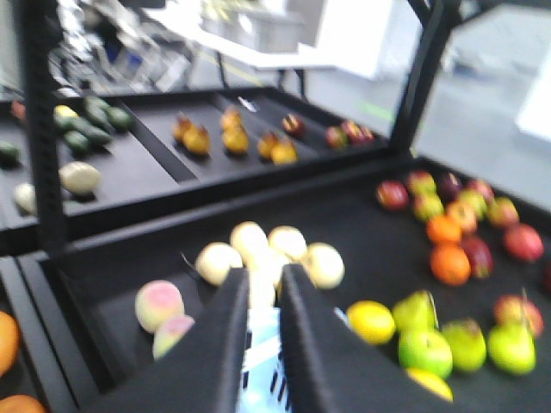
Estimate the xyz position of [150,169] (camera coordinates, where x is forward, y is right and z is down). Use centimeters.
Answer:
(126.4, -34.1, -5.6)

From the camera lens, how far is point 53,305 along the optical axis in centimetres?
66.2

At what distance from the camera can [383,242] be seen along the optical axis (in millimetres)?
1072

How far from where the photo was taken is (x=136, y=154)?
4.397 feet

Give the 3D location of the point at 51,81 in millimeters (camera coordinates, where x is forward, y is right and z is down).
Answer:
(635, -316, -159)

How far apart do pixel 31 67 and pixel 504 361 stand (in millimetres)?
874

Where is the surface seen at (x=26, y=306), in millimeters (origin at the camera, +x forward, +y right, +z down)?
(654, -364, 180)

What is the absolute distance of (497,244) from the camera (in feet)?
3.621

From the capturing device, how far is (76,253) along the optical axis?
76.1 centimetres

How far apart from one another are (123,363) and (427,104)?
1.057 metres

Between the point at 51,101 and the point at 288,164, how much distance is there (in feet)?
2.189

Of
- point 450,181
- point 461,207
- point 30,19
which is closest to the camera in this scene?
point 30,19

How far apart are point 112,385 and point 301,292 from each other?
0.593 metres

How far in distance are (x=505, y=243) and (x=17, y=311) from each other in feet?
3.485

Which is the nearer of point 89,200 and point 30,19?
point 30,19

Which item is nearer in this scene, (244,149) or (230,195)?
(230,195)

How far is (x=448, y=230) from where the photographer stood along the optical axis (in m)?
1.035

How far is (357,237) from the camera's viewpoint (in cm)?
107.9

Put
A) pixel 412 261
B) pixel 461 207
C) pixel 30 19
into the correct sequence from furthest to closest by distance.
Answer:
pixel 461 207, pixel 412 261, pixel 30 19

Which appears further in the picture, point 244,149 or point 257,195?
point 244,149

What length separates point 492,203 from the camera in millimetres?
1208

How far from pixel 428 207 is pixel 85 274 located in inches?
34.01

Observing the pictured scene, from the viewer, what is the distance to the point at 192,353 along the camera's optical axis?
8.0 cm
